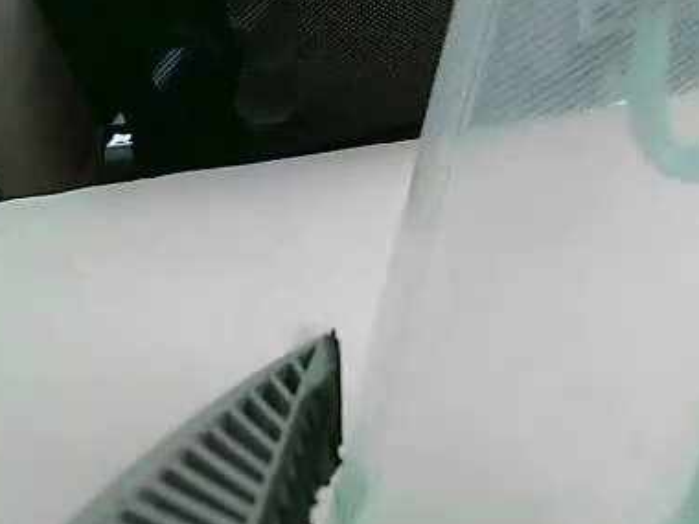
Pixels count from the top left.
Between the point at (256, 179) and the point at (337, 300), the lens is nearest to the point at (337, 300).
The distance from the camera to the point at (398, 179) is 49.4 cm.
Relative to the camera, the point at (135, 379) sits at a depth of 40.5 cm.
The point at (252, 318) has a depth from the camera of 42.3 cm.
